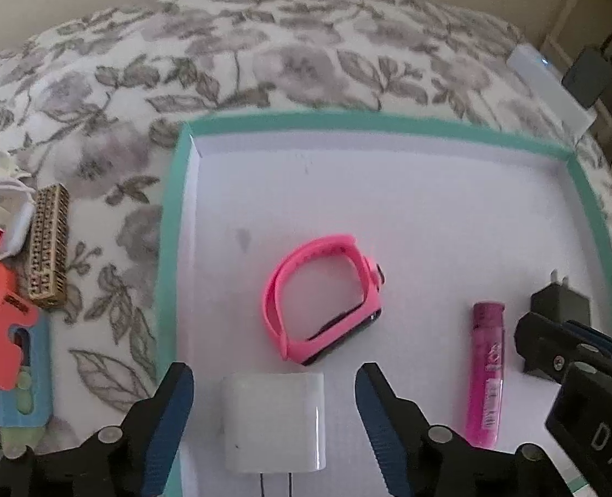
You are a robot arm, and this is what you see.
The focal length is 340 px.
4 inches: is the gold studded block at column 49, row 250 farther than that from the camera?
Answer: yes
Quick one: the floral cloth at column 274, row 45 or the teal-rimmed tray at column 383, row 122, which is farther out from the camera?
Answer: the floral cloth
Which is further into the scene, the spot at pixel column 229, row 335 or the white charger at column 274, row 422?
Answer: the spot at pixel column 229, row 335
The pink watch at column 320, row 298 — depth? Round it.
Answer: 7 inches
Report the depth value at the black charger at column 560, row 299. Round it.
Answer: 6 inches
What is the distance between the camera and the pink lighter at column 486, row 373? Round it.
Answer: 6 inches
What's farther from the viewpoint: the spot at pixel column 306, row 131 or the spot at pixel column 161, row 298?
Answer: the spot at pixel column 306, row 131
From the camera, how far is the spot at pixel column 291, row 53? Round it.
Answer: 10 inches
